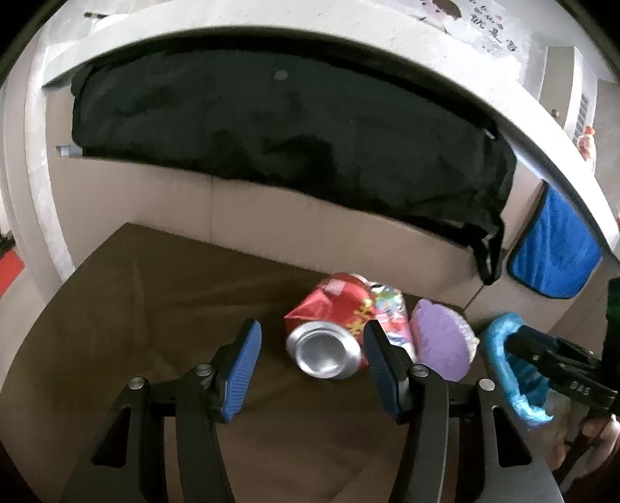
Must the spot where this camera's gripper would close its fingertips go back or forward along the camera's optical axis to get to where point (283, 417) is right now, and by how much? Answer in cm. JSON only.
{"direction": "forward", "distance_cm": 3.6}

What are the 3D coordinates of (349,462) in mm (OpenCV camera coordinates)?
(32, 167, 143)

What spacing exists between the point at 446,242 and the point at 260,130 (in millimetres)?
268

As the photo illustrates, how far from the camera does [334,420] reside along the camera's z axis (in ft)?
0.57

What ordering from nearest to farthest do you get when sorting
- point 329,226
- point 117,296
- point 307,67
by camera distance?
point 307,67 < point 117,296 < point 329,226

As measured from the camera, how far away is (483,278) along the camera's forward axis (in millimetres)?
286

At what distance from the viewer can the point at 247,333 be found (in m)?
0.10

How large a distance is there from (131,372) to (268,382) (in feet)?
0.42

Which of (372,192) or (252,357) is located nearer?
(252,357)

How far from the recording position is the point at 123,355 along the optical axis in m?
0.16

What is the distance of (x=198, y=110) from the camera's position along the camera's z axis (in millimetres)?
201

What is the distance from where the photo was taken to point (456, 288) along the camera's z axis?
0.33m

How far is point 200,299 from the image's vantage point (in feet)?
0.79

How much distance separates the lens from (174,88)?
0.18 meters

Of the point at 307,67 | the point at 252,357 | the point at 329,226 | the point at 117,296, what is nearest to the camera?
the point at 252,357

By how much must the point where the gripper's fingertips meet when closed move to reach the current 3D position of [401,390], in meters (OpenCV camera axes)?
(0.030, 0.008, -0.064)

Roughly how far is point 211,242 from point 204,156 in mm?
133

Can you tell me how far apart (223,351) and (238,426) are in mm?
114

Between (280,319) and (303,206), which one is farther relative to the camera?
(303,206)

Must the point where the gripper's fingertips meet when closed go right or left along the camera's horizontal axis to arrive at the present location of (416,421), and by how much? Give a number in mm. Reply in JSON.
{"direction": "right", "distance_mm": 30}

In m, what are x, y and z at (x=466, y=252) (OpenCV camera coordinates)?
(0.223, -0.013, 0.289)

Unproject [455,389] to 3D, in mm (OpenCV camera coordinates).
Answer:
(51, 46, 64)

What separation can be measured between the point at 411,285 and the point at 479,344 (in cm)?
16.8

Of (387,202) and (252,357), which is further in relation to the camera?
(387,202)

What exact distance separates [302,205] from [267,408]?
222 mm

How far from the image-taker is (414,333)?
242 mm

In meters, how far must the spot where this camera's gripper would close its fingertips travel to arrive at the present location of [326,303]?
0.10
